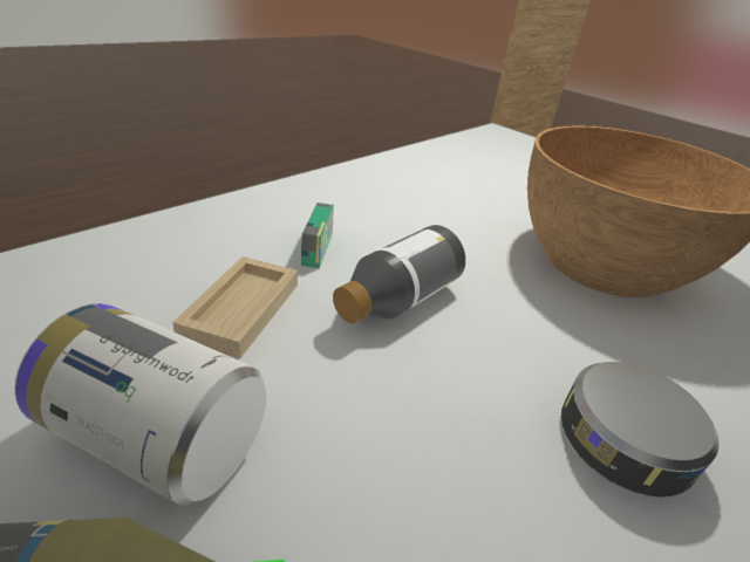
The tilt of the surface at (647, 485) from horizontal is 90°.
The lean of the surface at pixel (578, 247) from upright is 22°.
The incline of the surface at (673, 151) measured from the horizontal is 89°.
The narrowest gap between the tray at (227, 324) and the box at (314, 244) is 0.029 m.
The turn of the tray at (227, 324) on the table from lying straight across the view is 73°.
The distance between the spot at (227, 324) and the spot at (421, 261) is 0.158 m.
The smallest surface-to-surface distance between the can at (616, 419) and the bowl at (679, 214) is 0.108 m.
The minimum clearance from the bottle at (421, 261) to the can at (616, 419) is 0.129 m.
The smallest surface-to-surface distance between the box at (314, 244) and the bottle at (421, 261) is 0.053 m.
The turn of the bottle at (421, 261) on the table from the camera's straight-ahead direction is 39°.
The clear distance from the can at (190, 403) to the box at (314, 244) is 0.167 m.
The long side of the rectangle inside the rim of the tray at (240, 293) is 0.083 m.
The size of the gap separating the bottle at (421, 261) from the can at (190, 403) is 0.100 m.
